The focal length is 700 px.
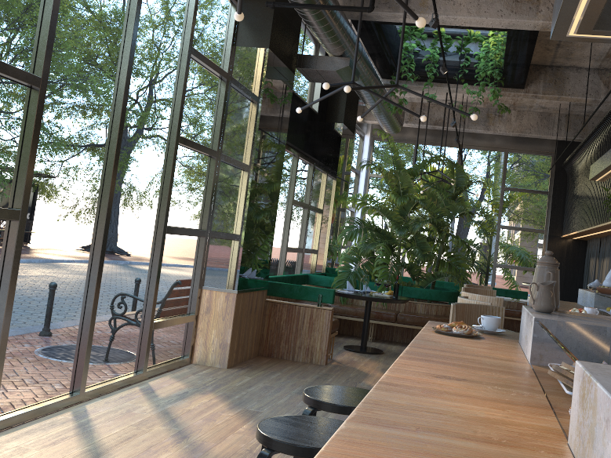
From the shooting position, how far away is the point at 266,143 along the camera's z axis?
743 cm

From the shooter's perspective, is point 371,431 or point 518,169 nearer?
point 371,431

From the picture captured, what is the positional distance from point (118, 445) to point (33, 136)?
194 centimetres

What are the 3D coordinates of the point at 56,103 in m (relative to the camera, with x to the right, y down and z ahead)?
(-1.61, -0.82, 4.62)

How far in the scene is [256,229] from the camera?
7.45 m

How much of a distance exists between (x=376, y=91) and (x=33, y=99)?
6.19 meters

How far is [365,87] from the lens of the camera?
589 centimetres

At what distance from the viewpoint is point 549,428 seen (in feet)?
4.46

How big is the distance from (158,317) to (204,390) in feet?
2.77

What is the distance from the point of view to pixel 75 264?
5.08m

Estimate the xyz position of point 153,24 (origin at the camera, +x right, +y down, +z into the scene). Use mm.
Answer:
(-1234, -1661, 5691)

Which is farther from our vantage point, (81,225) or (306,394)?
(81,225)

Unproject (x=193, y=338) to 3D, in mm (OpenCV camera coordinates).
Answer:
(-1115, 1093, 7164)

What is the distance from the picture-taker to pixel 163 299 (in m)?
6.53

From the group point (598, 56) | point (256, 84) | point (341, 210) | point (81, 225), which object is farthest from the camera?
point (341, 210)

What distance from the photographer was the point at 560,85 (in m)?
10.2

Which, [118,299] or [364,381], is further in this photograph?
[364,381]

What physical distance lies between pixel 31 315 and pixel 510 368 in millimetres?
3525

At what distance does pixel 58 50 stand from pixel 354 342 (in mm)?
6507

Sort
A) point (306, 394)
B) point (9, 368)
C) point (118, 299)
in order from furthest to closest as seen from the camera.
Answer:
point (118, 299), point (9, 368), point (306, 394)

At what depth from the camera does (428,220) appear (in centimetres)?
1064

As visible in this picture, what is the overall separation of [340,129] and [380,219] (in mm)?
4419

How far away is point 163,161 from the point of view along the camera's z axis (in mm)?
6174
